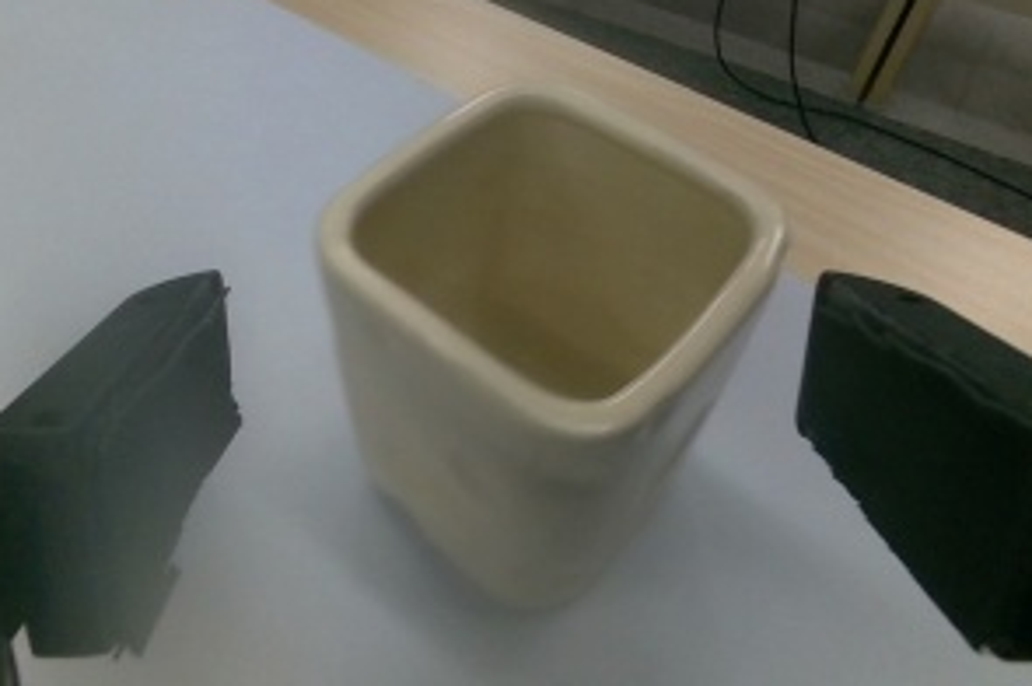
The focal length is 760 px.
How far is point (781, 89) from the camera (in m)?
1.42
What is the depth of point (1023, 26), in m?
1.51
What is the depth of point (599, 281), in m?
0.22
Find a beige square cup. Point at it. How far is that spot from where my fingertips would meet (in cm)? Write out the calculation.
Where the fingertips would meet: pixel (506, 309), depth ≈ 11.2 cm
Beige square cup: pixel (547, 253), depth ≈ 22.8 cm
Forward = object depth − fingertip depth = 22.8 − 11.2 = 11.6 cm
Right of the fingertips ≈ 2.1 cm
Down from the fingertips ≈ -1.0 cm
Total distance = √(forward² + right² + down²) = √(11.6² + 2.1² + (-1.0)²) = 11.8 cm
